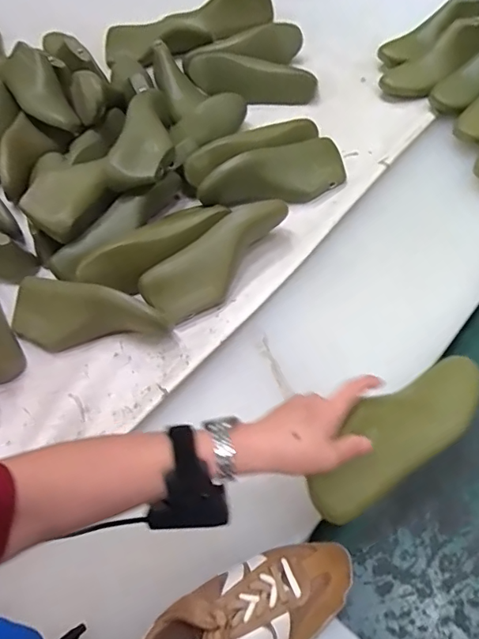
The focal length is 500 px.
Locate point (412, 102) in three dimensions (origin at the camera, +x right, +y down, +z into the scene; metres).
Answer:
(0.313, -0.390, 0.888)

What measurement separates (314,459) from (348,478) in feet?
0.20

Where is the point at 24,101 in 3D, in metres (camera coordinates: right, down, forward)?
(-0.365, -0.373, 0.906)

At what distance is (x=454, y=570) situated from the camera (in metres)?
0.52

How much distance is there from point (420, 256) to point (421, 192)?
0.11 m

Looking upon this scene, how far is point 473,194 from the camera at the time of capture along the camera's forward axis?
2.456 ft

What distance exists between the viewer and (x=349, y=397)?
1.467ft

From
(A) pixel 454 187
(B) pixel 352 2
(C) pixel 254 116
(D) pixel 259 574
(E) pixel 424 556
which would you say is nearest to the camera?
(D) pixel 259 574

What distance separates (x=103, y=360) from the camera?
0.66 meters

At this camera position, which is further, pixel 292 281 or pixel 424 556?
pixel 292 281

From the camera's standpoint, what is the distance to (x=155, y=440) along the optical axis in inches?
16.02

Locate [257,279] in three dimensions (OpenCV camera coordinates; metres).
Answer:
(0.027, -0.056, 0.709)

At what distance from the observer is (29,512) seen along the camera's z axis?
0.37 meters

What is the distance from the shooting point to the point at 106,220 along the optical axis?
2.443ft

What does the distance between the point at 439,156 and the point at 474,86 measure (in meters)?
0.20

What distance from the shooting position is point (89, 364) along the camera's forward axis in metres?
0.66

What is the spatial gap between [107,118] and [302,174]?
0.35 metres

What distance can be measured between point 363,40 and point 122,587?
120.5 cm

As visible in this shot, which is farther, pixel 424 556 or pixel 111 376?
pixel 111 376

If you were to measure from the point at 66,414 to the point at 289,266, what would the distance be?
354mm

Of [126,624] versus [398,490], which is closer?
[126,624]

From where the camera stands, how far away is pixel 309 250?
730 millimetres

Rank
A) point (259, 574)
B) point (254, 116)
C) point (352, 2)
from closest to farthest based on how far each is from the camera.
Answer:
point (259, 574) → point (254, 116) → point (352, 2)
